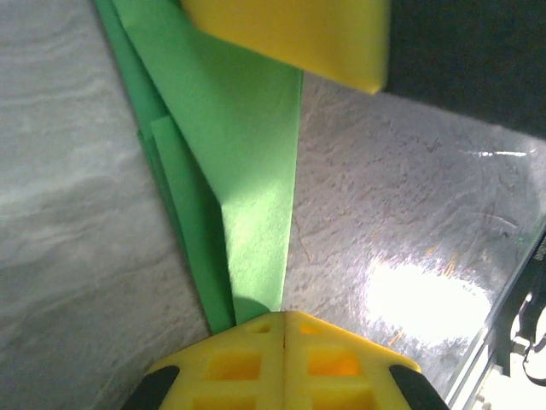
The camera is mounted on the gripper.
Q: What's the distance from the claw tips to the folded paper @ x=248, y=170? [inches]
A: 1.8
